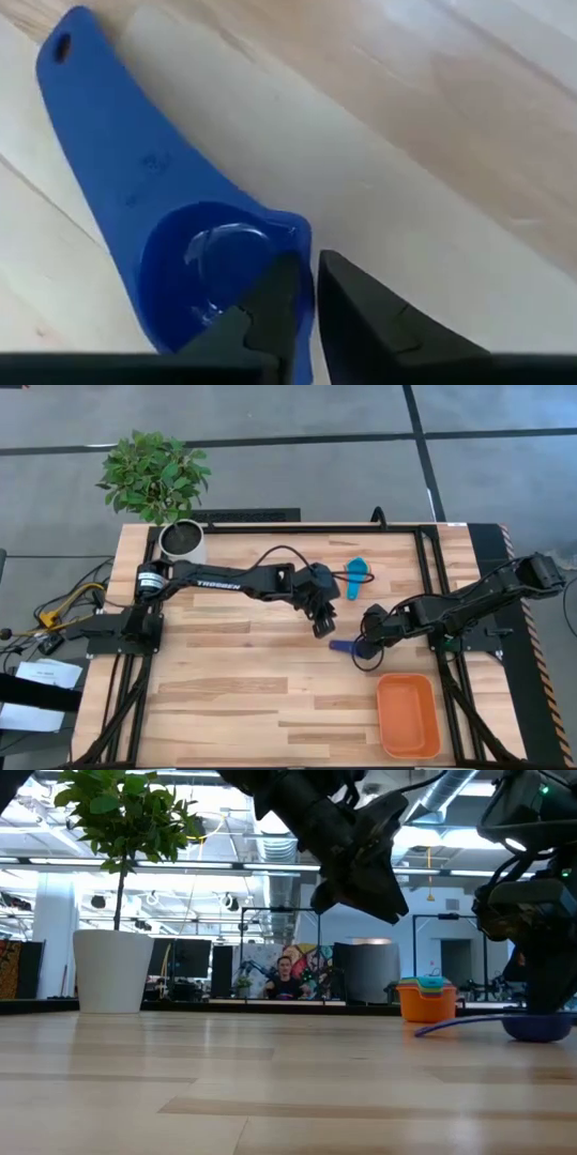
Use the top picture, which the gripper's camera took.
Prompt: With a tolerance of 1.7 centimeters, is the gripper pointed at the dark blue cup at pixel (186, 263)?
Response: No

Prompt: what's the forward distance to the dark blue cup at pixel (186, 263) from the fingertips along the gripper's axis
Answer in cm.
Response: 0.9 centimeters

